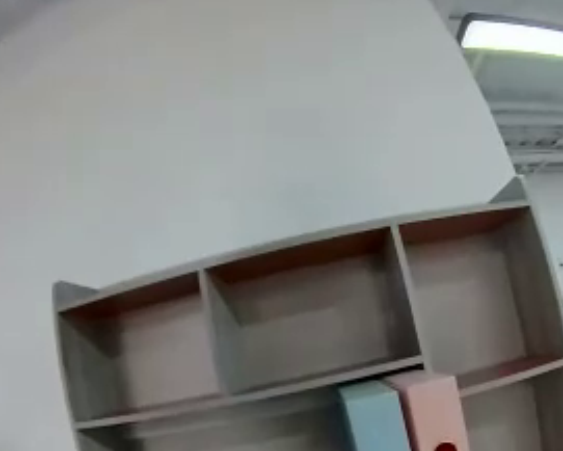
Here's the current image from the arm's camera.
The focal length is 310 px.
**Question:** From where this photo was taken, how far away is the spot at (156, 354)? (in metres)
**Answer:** 0.602 m

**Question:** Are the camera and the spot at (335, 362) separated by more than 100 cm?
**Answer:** No

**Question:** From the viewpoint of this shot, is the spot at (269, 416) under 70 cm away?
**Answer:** Yes

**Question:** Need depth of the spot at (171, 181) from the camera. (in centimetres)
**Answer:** 75.5 cm

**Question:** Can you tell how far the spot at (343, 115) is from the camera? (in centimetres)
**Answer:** 74.7 cm

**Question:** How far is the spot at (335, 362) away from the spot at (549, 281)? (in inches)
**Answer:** 16.3 in

